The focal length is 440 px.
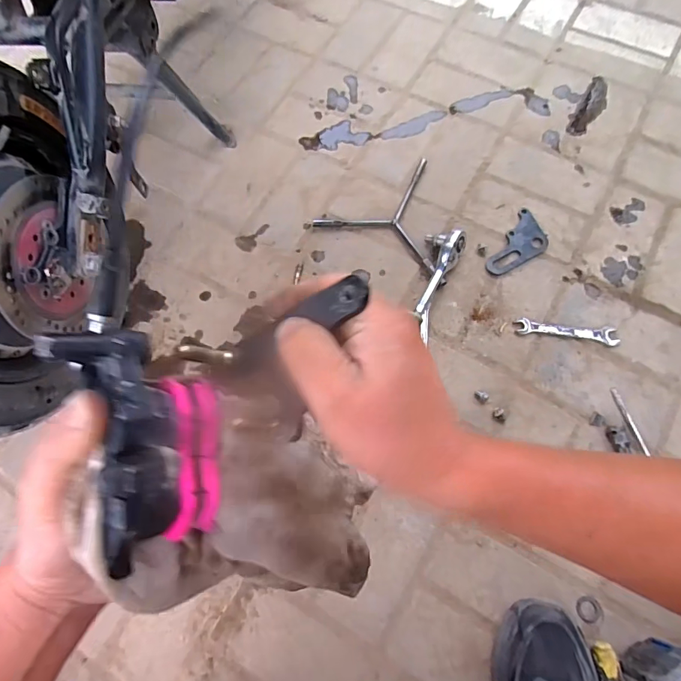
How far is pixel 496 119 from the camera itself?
783 millimetres

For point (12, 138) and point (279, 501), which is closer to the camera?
point (279, 501)

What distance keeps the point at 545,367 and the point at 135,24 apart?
0.735 meters

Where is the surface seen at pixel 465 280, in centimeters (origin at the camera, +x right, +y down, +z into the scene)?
(19.8, -9.6, 69.2)

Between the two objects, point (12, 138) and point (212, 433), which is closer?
point (212, 433)

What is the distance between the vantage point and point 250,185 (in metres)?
0.772

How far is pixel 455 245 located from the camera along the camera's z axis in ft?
2.191

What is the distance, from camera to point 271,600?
0.560 metres

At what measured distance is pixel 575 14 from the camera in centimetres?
85.5

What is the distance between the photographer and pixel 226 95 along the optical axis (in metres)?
0.832

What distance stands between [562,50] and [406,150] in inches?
15.14

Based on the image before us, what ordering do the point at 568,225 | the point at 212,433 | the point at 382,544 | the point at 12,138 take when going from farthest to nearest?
the point at 568,225 → the point at 382,544 → the point at 12,138 → the point at 212,433

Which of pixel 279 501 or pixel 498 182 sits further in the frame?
pixel 498 182

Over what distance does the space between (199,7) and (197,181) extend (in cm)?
42.2

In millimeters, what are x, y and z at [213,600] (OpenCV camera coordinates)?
(-163, 336, 562)

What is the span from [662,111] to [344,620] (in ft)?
3.211

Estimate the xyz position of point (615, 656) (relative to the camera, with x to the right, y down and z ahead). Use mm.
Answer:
(316, 363, 501)

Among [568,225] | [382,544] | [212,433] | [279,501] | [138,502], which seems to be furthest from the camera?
[568,225]

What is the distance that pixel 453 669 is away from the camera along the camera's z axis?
1.726 ft

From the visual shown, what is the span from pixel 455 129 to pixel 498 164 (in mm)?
100

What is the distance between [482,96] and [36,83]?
70.5 centimetres

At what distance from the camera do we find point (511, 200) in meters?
0.732

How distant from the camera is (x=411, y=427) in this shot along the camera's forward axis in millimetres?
190
